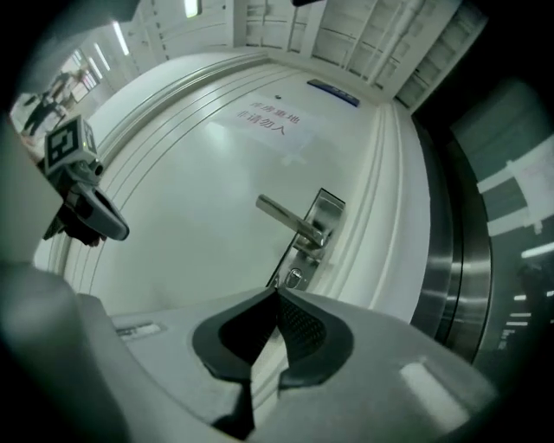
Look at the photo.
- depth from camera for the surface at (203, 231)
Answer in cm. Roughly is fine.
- The distance between the lens and the surface at (203, 231) is 24 cm.
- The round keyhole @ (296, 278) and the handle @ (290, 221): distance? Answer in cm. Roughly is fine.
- The distance separating the round keyhole @ (296, 278) and the handle @ (290, 221) is roughly 11 cm.
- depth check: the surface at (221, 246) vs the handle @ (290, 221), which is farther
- Looking at the surface at (221, 246) and the handle @ (290, 221), the one further back is the surface at (221, 246).
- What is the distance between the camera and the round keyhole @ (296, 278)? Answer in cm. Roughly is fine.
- Relative to the camera, the round keyhole @ (296, 278) sits at a depth of 23 cm.
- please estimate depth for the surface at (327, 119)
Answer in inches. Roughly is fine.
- The surface at (327, 119) has a depth from the camera of 15 in.
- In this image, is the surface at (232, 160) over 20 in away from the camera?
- No
